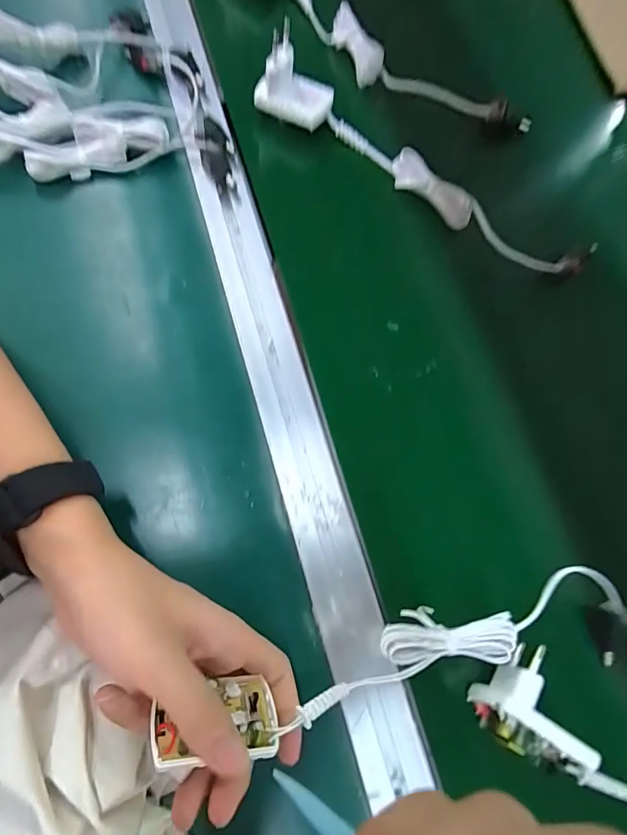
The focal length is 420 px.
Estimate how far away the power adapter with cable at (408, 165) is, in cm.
33.5
